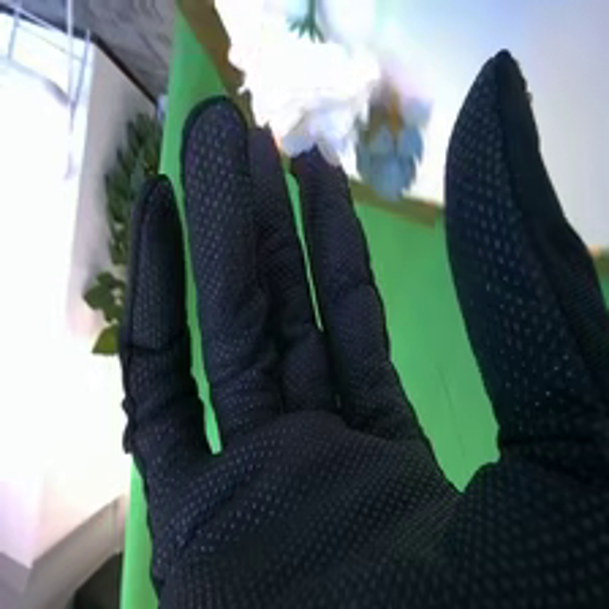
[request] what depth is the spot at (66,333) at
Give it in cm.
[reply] 192.1 cm
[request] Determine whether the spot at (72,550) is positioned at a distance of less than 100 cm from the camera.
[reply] no
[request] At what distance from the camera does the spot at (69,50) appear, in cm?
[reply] 180.7 cm
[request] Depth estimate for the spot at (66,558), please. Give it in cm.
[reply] 216.0 cm
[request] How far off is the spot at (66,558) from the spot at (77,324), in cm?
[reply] 98.2 cm
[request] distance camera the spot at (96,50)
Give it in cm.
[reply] 187.0 cm
